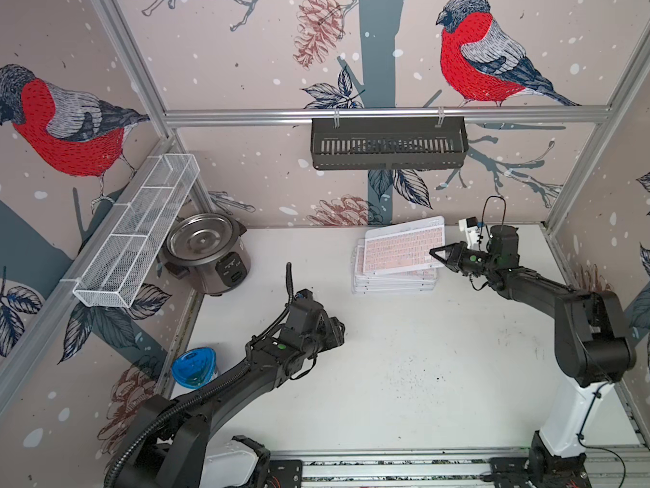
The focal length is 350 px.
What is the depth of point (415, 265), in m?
0.96
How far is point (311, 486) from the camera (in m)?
0.74
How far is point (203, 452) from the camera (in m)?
0.43
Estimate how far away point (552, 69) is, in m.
0.89
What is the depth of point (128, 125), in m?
0.85
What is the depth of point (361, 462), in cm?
77.6
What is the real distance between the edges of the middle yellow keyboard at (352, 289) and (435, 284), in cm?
24.8
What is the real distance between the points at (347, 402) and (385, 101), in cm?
79.0
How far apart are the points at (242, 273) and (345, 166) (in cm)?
42.8
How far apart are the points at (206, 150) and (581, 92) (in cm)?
105.1
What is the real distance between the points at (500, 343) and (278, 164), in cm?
83.5
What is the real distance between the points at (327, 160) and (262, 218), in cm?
42.6
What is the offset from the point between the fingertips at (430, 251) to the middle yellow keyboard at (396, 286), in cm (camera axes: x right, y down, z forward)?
-8.0, 10.5, 11.3
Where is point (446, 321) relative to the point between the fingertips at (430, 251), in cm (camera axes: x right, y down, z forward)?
5.7, 19.9, 5.6
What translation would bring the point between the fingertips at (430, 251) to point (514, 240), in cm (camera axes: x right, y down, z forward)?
15.4, -2.2, -17.3
